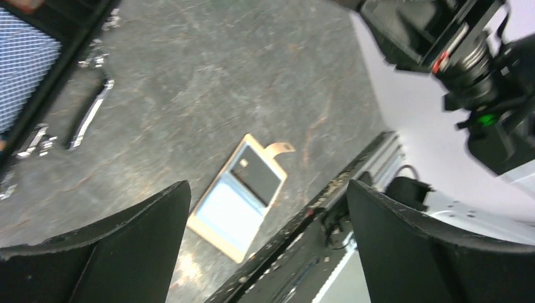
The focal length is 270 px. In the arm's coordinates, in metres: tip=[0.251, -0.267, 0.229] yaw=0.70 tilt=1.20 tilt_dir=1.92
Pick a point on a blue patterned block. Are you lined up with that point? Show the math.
Blue patterned block: pixel (28, 47)
Spot straight below the gripper: (145, 196)
Error right in the image: about -0.116 m
Error up in the image: about 0.124 m
Image right, in the arm's axes = (cos(yaw), sin(yaw)) = (cos(0.70), sin(0.70)) = (0.765, 0.644)
Image up, in the arm's axes = (-sin(yaw), cos(yaw)) = (-0.644, 0.765)
Move = error right * image right + error up * image up = -0.116 * (0.765, 0.644) + 0.124 * (-0.644, 0.765) = (-0.169, 0.020) m
Goal = tip + move = (0.251, -0.267) + (-0.169, 0.020) = (0.082, -0.247) m
Length of the move = sqrt((-0.169)^2 + 0.020^2) = 0.170 m
Lined up (within 0.02 m)? 0.170 >= 0.02, so no
